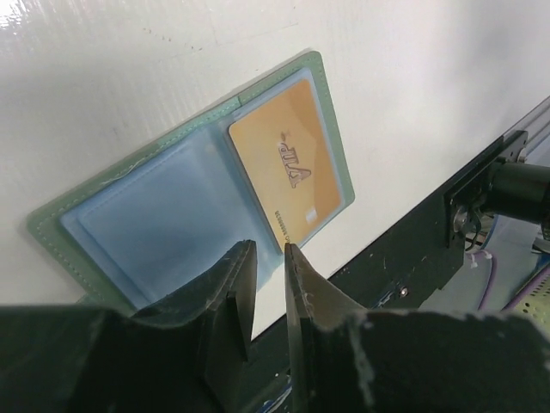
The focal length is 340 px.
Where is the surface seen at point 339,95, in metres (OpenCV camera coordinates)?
(0.038, -0.070, 0.206)

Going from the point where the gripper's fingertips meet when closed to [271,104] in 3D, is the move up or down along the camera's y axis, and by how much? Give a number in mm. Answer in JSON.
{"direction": "up", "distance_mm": 69}

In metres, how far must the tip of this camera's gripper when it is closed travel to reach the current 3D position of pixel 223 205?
0.037

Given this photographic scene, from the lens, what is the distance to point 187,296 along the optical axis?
0.275 feet

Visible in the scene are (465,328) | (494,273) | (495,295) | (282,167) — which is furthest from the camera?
(495,295)

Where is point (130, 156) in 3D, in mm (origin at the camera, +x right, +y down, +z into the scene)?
(-62, -22, 139)

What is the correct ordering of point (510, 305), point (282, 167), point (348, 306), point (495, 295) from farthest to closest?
1. point (510, 305)
2. point (495, 295)
3. point (282, 167)
4. point (348, 306)

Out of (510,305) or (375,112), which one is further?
(510,305)

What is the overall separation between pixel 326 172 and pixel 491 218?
1.111ft

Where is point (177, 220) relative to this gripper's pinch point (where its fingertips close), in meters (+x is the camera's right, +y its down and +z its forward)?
(-0.043, -0.011, 0.009)

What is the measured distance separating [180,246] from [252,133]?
0.215ft

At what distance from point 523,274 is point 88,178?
755 millimetres

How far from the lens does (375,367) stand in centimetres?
3.0

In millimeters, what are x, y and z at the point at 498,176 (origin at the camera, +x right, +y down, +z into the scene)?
(241, -36, 365)

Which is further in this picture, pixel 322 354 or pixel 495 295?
pixel 495 295

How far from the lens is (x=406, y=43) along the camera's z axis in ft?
0.762

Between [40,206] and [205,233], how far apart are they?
7.0cm

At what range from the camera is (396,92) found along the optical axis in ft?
0.788

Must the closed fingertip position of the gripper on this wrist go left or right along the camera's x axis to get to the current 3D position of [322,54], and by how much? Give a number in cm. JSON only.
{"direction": "right", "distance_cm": 2.9}

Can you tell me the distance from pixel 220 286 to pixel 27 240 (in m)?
0.085

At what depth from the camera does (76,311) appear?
0.034 meters

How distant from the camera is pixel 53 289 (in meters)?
0.135

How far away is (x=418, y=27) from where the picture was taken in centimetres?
23.6

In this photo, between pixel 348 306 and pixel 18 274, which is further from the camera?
pixel 18 274

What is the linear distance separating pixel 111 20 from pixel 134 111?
33mm

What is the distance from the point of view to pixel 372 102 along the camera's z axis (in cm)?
22.7

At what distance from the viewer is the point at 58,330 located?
33 millimetres
